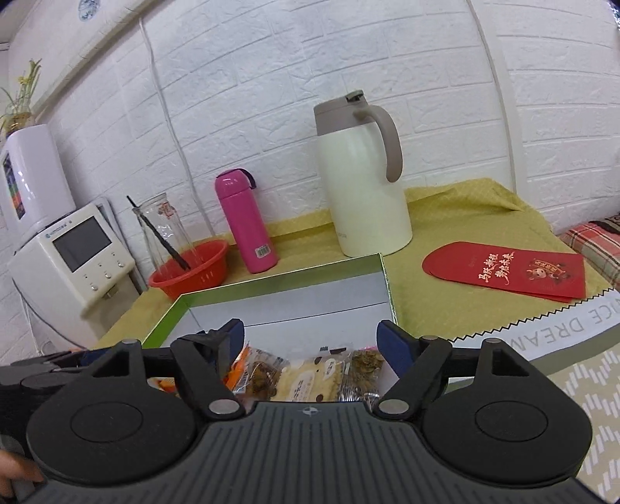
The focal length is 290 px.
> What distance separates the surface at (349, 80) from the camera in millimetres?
Approx. 450 mm.
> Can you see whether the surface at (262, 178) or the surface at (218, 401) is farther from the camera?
The surface at (262, 178).
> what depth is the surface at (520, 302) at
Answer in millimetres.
Approx. 248 mm.
